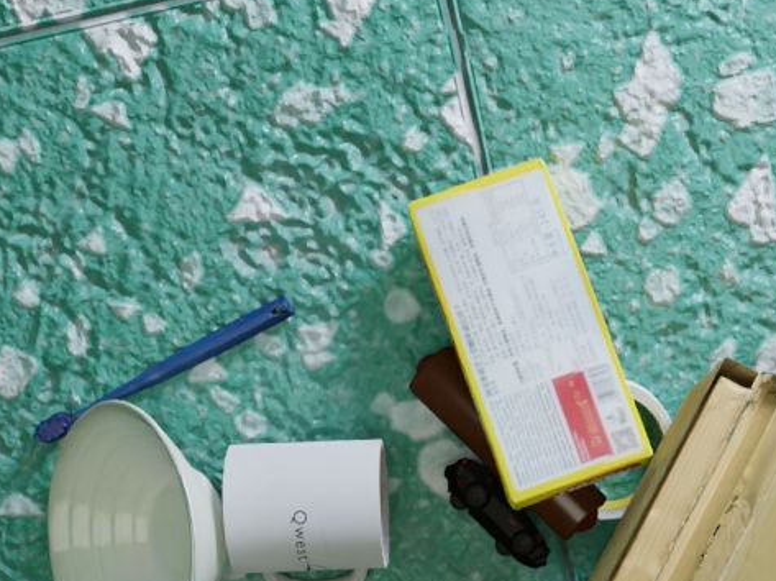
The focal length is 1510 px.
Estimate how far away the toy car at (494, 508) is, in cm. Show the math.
Edge pixels: (447, 465), (547, 564)
Actual size ~ 9.3 cm
Apparent size = sqrt((547 - 447)**2 + (564 - 465)**2) = 141 px
Depth = focal length * actual size / apparent size = 1510 * 9.3 / 141 = 99.6 cm
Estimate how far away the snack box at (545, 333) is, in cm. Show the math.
Edge pixels: (472, 179), (583, 484)
Actual size ~ 20.2 cm
Apparent size = sqrt((583 - 472)**2 + (484 - 179)**2) = 325 px
Depth = focal length * actual size / apparent size = 1510 * 20.2 / 325 = 93.9 cm
